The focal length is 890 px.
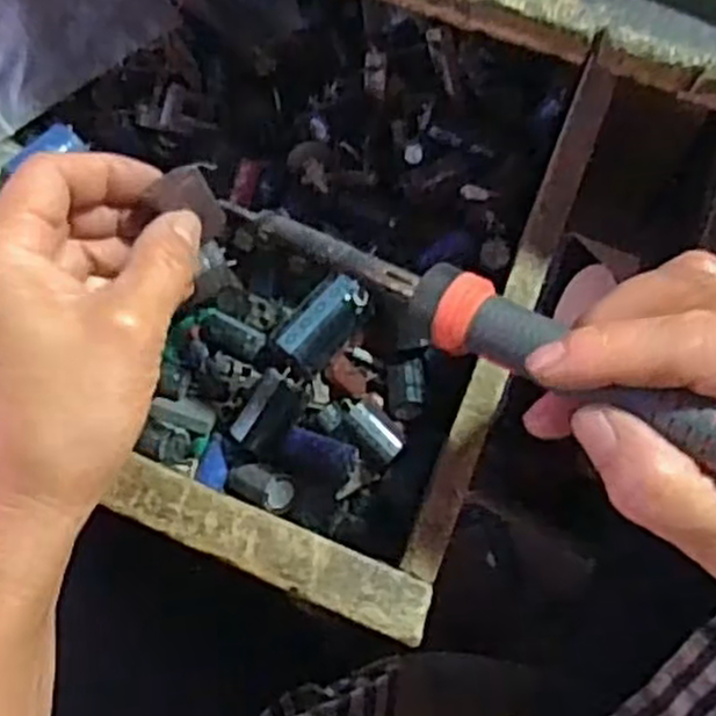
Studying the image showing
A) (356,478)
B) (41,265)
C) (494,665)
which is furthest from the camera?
(494,665)

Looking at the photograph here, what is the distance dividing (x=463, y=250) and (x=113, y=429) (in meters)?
0.190

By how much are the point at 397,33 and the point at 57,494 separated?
10.62 inches

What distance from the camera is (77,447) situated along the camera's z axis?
264 millimetres

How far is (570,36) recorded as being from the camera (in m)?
0.269

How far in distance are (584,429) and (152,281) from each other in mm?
138

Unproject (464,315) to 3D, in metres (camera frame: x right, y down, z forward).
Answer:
(0.032, -0.014, 0.273)

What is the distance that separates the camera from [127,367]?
0.271 meters

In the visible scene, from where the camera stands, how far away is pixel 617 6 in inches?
10.48

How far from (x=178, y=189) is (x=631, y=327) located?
0.162 m

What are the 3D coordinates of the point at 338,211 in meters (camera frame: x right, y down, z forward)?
(-0.009, -0.066, 0.390)

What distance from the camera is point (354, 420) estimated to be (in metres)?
0.371

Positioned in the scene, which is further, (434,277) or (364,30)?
(364,30)

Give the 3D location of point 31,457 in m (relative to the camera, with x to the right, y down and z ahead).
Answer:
(-0.093, 0.027, 0.258)

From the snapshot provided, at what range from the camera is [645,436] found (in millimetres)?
247

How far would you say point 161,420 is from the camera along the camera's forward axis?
0.374m

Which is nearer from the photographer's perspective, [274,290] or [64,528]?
[64,528]

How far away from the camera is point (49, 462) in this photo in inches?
10.24

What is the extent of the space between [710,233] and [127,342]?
223 millimetres

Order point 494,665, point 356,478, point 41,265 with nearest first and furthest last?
point 41,265 → point 356,478 → point 494,665

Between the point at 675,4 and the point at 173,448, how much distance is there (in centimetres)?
25.1

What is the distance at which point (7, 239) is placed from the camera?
10.49 inches

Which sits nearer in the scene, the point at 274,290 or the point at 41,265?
the point at 41,265
